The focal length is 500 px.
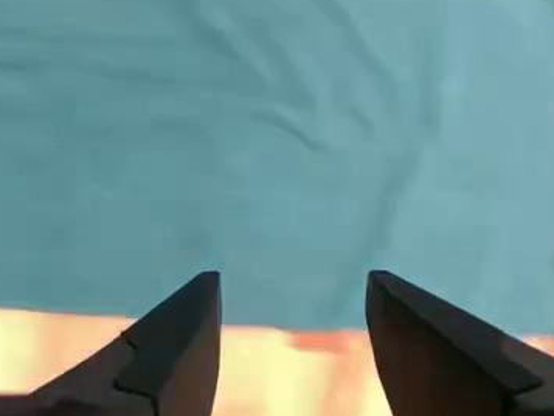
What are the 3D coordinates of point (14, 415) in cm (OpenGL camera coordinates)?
(-1.8, -1.4, -3.3)

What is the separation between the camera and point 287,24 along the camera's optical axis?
0.942ft

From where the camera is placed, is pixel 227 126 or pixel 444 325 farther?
pixel 227 126

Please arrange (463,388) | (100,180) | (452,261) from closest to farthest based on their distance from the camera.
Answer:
(463,388)
(100,180)
(452,261)

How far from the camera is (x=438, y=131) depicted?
13.69 inches

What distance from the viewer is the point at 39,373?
10.12 inches

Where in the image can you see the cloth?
(250,112)

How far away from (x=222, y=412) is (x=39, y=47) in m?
0.230

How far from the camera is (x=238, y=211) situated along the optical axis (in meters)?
0.293

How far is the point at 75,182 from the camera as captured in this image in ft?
0.845

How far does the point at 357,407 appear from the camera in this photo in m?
0.348

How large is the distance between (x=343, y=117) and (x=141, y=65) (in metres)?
0.125

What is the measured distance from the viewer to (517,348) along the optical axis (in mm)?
72

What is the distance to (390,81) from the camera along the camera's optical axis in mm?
324

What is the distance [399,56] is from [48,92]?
21.0cm

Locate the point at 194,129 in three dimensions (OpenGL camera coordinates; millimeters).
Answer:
(-45, 43, -274)

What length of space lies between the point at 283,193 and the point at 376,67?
0.099m
